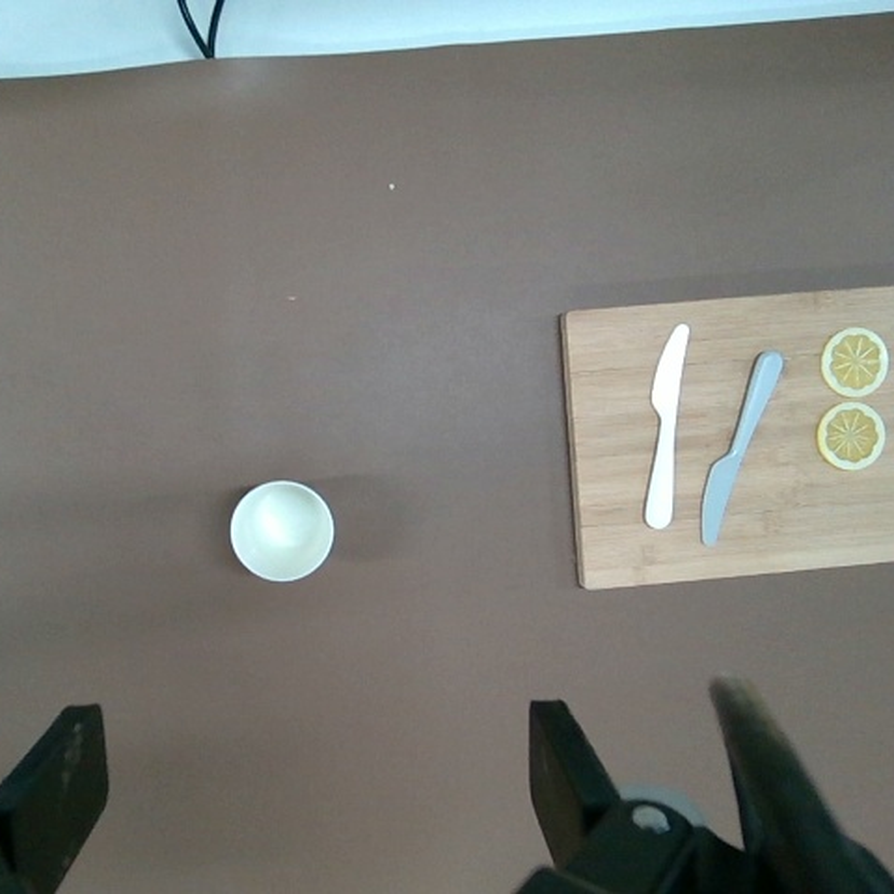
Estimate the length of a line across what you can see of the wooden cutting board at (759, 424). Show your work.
True size ≈ 23.8 cm
Edge pixels: (749, 296), (771, 572)
Apparent size = √((771 - 749)² + (572 - 296)²) = 277 px
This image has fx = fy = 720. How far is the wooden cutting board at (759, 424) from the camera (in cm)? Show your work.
Depth = focal length × true size / apparent size = 720 × 23.8 / 277 = 61.9 cm
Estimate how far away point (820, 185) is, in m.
0.62
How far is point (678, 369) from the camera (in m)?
0.60
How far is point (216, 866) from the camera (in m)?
0.63
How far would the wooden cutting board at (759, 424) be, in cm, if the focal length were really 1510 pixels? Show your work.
Depth = focal length × true size / apparent size = 1510 × 23.8 / 277 = 129.7 cm
